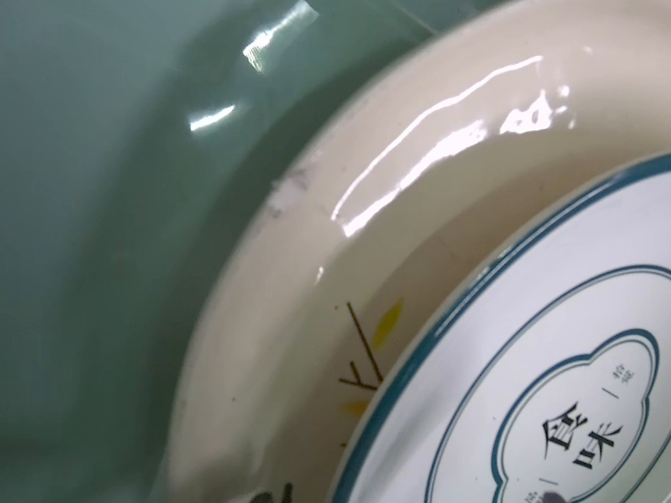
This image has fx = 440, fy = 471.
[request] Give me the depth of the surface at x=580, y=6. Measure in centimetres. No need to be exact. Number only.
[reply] 8
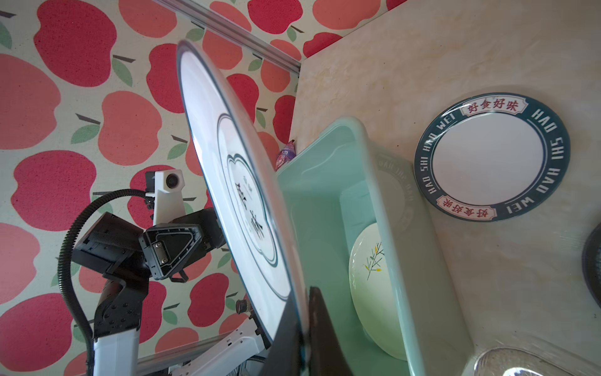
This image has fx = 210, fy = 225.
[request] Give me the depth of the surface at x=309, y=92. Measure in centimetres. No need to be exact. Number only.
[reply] 74
